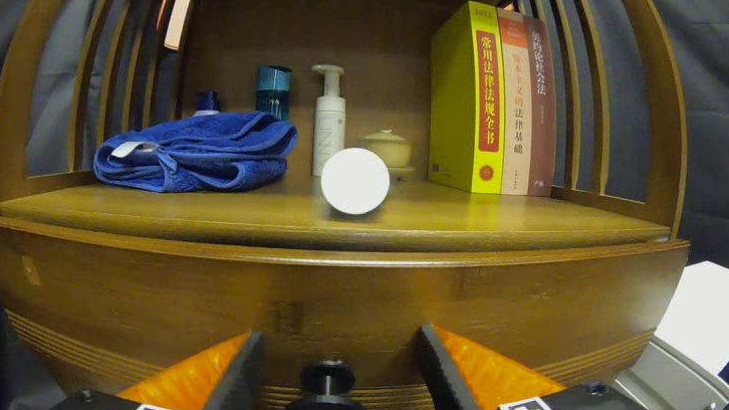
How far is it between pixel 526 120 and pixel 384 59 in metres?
0.297

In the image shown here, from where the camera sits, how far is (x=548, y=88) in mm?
407

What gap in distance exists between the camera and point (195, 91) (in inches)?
21.13

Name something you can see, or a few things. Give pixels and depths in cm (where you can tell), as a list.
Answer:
- folded blue towel (198, 151)
- white appliance (714, 317)
- white round jar (354, 181)
- small lidded pot (388, 147): 52.2 cm
- white pump bottle (328, 120): 53.3 cm
- wooden countertop (494, 225)

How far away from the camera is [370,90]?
22.87 inches

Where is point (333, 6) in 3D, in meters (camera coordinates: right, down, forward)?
(-0.051, -0.435, 0.520)

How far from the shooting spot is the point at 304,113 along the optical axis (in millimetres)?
578

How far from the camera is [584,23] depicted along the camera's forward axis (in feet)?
1.046

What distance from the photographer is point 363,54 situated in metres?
0.558

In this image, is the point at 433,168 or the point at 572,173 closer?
the point at 572,173

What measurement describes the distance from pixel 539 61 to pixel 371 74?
1.008ft

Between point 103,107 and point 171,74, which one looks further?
point 171,74

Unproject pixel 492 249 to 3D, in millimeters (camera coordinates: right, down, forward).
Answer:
(72, 28, 173)

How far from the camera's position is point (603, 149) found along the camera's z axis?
1.128 feet

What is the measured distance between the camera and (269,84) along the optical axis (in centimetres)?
51.7

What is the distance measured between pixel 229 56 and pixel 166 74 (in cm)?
12.7

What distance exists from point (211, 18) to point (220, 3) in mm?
41
